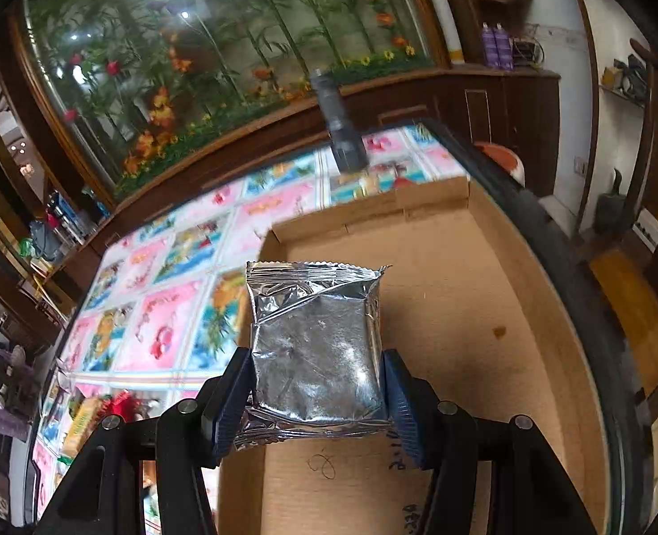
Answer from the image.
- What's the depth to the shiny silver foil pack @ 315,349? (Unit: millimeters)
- The depth of the shiny silver foil pack @ 315,349 is 107 mm.
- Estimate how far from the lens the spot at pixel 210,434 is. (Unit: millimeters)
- The camera is separated from the spot at pixel 210,434 by 62 mm.
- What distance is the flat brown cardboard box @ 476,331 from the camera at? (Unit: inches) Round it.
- The camera sees the flat brown cardboard box @ 476,331 at a depth of 7 in.
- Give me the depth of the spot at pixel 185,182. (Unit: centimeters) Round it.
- The spot at pixel 185,182 lies at roughly 114 cm from the camera.
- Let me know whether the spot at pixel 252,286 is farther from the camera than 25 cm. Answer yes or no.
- no
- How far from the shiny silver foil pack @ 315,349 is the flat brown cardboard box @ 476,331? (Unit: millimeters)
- Measured in 3D, the distance from the flat brown cardboard box @ 476,331 to the shiny silver foil pack @ 315,349 is 124 mm.
